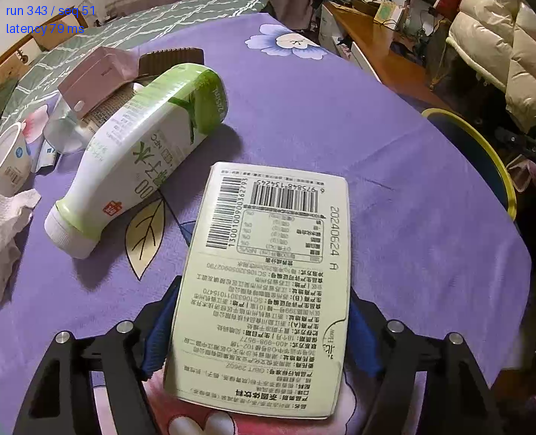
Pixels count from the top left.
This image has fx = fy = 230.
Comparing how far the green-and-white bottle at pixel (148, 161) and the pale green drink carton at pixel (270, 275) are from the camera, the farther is the green-and-white bottle.
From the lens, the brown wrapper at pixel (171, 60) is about 145 mm away.
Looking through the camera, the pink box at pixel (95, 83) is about 109 mm away.
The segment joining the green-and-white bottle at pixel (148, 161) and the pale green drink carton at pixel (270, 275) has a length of 91 mm.
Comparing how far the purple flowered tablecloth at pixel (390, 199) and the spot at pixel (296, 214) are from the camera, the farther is the purple flowered tablecloth at pixel (390, 199).
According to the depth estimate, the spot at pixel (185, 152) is 137 mm from the camera.
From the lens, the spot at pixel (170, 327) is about 81 mm away.
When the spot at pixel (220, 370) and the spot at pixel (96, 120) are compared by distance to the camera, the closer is the spot at pixel (220, 370).
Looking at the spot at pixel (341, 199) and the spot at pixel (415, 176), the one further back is the spot at pixel (415, 176).
